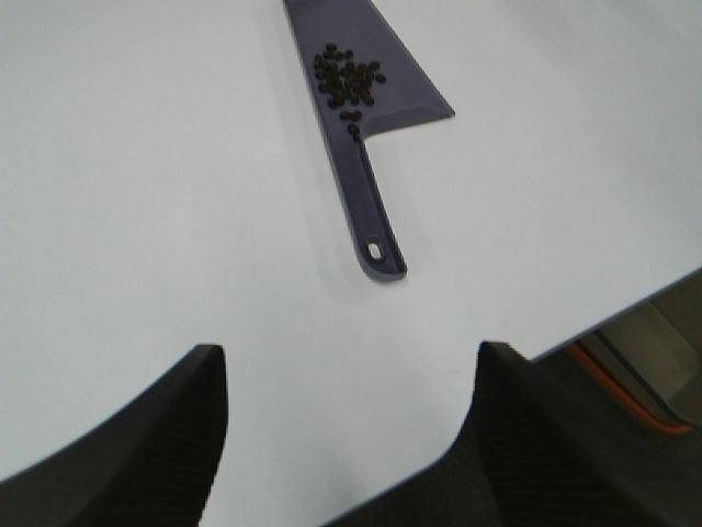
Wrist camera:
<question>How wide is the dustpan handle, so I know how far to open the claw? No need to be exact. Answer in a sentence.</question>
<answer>Edge to edge, the dustpan handle spans 3 centimetres.</answer>
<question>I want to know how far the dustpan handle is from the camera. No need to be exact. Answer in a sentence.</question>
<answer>From where the picture was taken, the dustpan handle is about 42 centimetres away.</answer>
